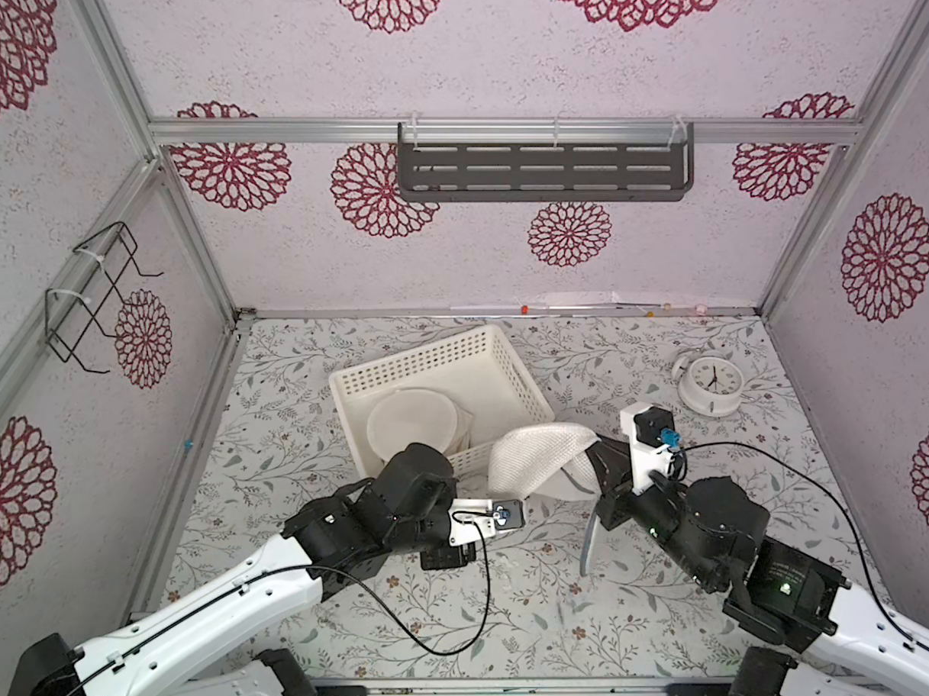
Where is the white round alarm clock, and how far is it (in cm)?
(711, 385), 105.6 cm
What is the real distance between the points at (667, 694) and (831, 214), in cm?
87.7
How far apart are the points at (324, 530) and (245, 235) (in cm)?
78.7
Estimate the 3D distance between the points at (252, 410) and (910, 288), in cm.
113.5
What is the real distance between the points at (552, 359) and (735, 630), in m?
0.563
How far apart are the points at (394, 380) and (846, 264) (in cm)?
86.1
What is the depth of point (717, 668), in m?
0.799
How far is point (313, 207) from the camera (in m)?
1.084
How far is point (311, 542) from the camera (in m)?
0.518
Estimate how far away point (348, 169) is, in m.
1.030
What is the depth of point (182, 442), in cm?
108.4
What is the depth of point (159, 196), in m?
1.017
